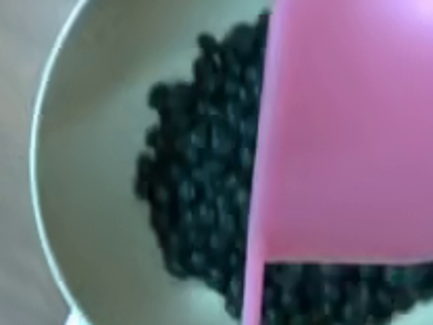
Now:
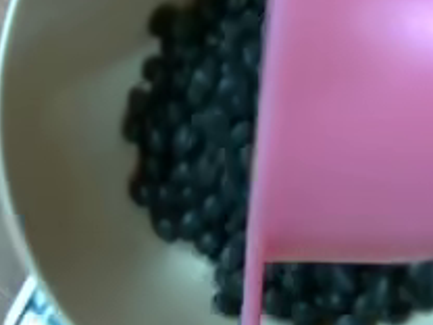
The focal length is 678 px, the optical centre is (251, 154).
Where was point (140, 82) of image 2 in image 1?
[145, 149]
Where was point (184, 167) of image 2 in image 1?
[189, 215]
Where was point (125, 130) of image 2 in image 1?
[137, 189]
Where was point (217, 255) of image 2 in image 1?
[225, 287]
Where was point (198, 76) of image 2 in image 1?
[193, 138]
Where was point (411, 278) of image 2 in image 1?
[387, 283]
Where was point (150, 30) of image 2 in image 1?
[150, 105]
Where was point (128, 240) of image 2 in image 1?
[148, 283]
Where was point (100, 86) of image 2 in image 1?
[113, 156]
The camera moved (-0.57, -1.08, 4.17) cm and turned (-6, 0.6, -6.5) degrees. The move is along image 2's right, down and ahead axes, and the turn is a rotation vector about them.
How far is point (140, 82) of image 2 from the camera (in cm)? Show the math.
Same point in image 1: (145, 149)
Lens distortion: small
With the camera's turn undone = (145, 149) rotated by (6, -0.6, 6.5) degrees = (142, 65)
Parallax in y = 65 - 82 = -17 px
Pixels from centre = 65 - 154 = -89 px
Depth = (focal length × move down - pixels from centre × move ahead) / parallax = (678 × (-1.08) - (-89) × 4.17) / (-17) = (-732.24 - (-371.13)) / (-17) = -361.11 / (-17) = 21.2 cm
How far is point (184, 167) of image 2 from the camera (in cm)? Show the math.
Same point in image 1: (189, 215)
Lens distortion: small
With the camera's turn undone = (189, 215) rotated by (6, -0.6, 6.5) degrees = (180, 136)
Parallax in y = 136 - 167 = -31 px
Pixels from centre = 136 - 154 = -18 px
Depth = (focal length × move down - pixels from centre × move ahead) / parallax = (678 × (-1.08) - (-18) × 4.17) / (-31) = (-732.24 - (-75.06)) / (-31) = -657.18 / (-31) = 21.2 cm
